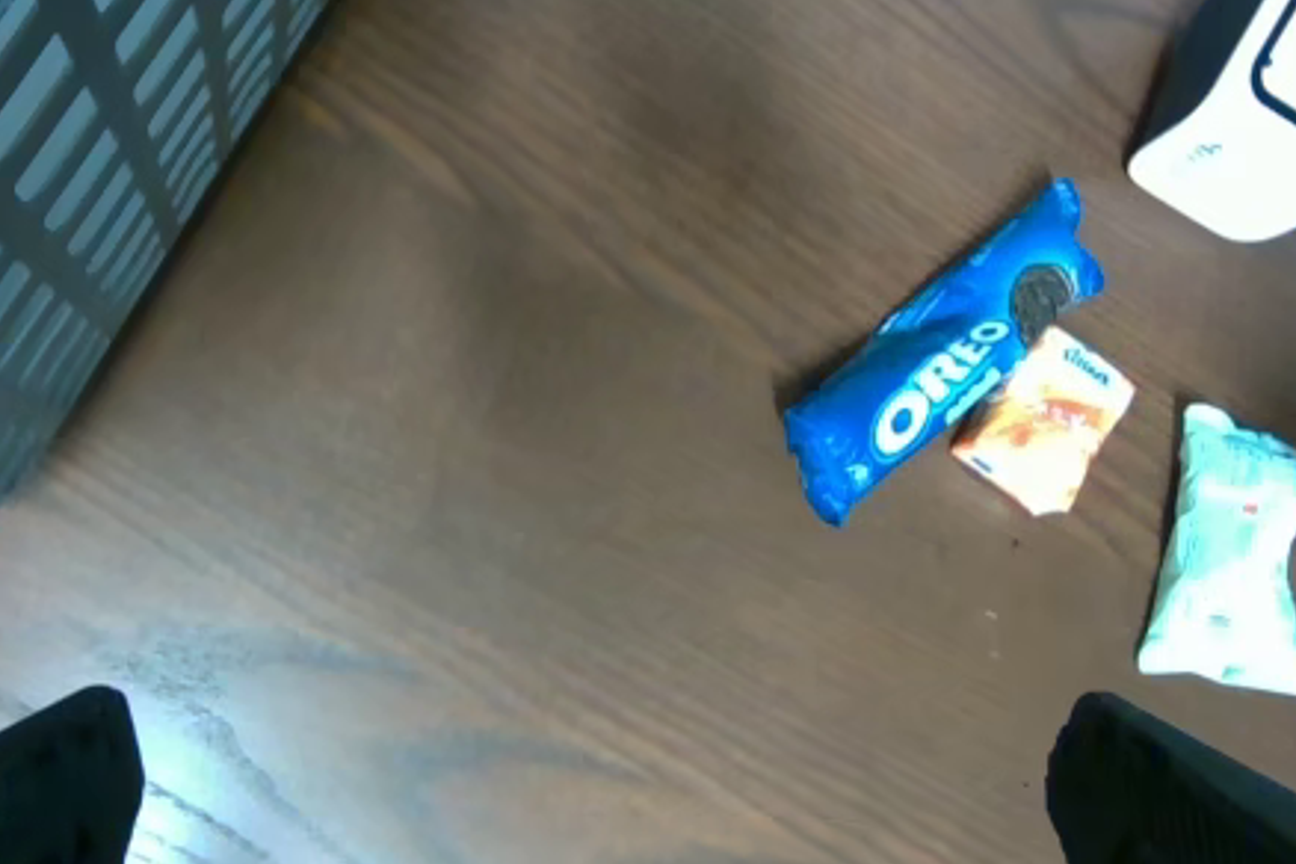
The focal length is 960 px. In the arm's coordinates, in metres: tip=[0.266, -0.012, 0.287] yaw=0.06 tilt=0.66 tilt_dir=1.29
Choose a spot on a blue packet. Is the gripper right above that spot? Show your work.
Blue packet: pixel (948, 347)
Going straight down, the gripper lands at: (395, 603)
Offset right in the image ≈ 0.226 m
Offset up in the image ≈ 0.108 m
Image right, in the arm's axes = (cos(yaw), sin(yaw)) = (cos(0.06), sin(0.06)) = (0.998, 0.060)
Image up, in the arm's axes = (-sin(yaw), cos(yaw)) = (-0.060, 0.998)
Move = offset right * image right + offset up * image up = 0.226 * (0.998, 0.060) + 0.108 * (-0.060, 0.998) = (0.219, 0.121) m
Target = tip + move = (0.266, -0.012) + (0.219, 0.121) = (0.485, 0.109) m
Distance to move = sqrt(0.219^2 + 0.121^2) = 0.250 m
Lined up (within 0.02 m)? 0.250 >= 0.02, so no
